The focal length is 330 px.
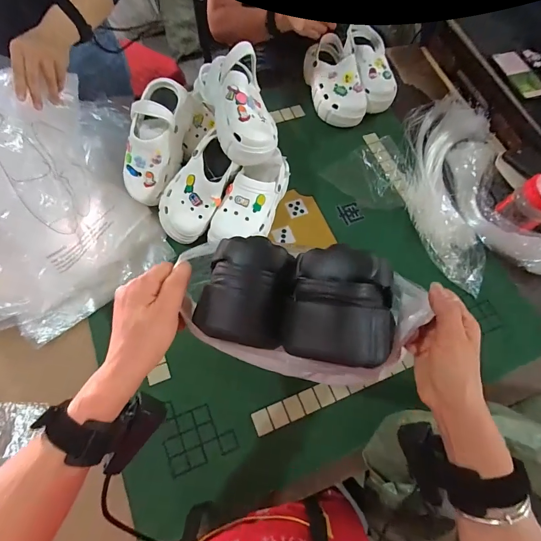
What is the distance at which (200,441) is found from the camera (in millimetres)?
573

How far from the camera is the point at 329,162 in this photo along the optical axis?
83.9 cm

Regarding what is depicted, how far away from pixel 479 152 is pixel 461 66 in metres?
0.314

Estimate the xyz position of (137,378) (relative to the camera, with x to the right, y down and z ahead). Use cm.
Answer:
(-11.4, 9.3, 28.7)

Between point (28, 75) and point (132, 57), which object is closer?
point (28, 75)

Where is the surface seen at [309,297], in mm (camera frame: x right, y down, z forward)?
(33, 23, 284)

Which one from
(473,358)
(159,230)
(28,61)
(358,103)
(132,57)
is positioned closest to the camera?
(473,358)

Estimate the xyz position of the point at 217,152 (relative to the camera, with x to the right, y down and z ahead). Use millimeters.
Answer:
(-106, -235, 664)

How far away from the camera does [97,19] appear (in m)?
0.618

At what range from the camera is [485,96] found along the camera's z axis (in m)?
0.916

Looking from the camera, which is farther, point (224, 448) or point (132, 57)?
point (132, 57)

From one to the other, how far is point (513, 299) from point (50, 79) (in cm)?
103.0

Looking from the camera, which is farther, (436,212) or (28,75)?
(436,212)

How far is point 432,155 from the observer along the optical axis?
2.858 feet

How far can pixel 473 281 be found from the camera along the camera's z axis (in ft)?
2.379

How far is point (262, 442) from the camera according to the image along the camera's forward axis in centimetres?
58.4

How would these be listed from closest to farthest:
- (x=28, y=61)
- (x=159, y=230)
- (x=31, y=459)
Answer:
(x=31, y=459) < (x=28, y=61) < (x=159, y=230)

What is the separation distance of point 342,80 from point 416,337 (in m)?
0.756

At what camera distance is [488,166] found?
834mm

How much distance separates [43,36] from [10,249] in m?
0.350

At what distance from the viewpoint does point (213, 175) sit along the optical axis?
25.70 inches

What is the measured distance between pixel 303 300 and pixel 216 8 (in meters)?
0.976

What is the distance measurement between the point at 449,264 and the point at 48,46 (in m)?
0.867
